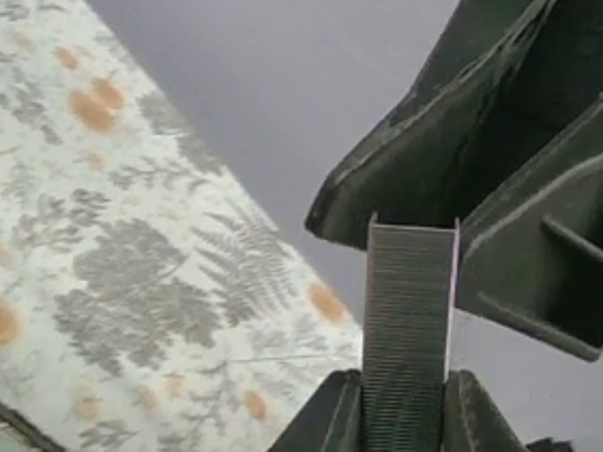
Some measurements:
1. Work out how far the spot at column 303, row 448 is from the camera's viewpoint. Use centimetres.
10.4 cm
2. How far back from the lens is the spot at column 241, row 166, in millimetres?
867 mm
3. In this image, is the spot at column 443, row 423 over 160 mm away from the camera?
nope
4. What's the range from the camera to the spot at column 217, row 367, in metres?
0.612 m
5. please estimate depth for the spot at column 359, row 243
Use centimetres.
19.8 cm
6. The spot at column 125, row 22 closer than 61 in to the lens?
yep
